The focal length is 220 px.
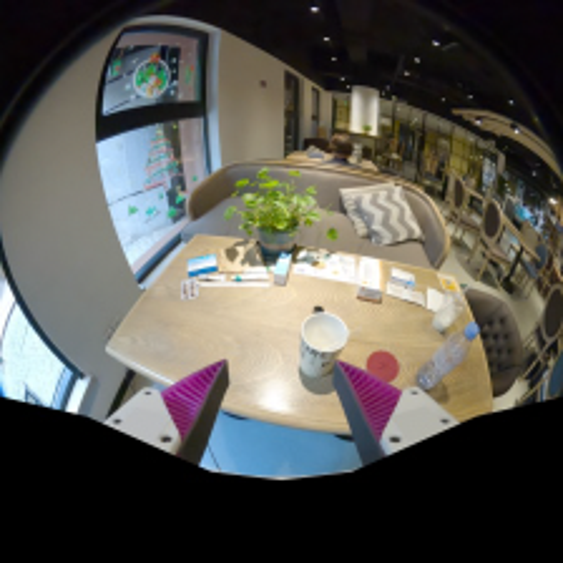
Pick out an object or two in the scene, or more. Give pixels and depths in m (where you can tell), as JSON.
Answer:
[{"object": "clear bottle", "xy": [453, 312]}, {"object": "grey sofa", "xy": [378, 217], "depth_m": 1.288}, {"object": "wooden table", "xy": [227, 333], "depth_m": 0.545}, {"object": "leafy potted plant", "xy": [272, 212], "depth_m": 0.666}]

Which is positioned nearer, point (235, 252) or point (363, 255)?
point (235, 252)

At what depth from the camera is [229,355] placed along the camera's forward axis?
495mm

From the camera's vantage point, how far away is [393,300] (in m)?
0.639

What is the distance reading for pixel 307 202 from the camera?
665 mm

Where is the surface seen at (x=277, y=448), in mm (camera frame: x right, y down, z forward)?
(-27, 878, 892)

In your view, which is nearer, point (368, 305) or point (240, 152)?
point (368, 305)

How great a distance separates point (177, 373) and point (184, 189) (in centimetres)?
159.3

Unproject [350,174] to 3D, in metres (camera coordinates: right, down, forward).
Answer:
(0.508, -0.793, 1.458)

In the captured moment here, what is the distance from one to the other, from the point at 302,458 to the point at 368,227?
1.434 m

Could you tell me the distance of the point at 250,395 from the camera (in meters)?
0.420

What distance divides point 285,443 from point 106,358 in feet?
3.511

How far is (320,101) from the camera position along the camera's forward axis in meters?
4.333

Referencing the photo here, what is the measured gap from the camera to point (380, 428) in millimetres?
69

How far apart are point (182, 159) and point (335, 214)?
1.291m

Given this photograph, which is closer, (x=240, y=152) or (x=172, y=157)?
(x=172, y=157)

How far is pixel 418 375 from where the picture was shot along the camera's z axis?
42.7 cm

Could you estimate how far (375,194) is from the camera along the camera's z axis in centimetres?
133.4
